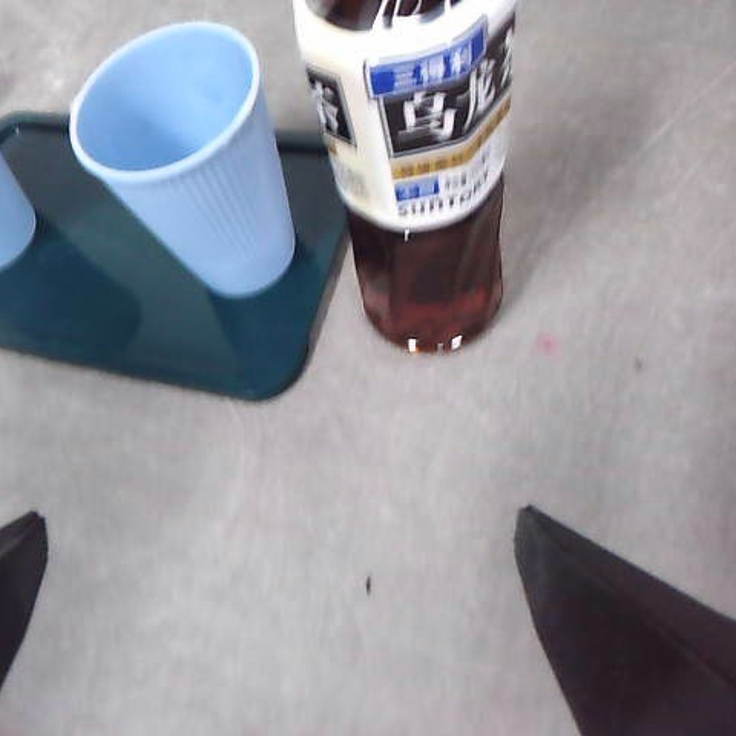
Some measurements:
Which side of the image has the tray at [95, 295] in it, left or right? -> left
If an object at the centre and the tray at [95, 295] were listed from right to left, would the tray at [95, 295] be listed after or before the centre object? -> after
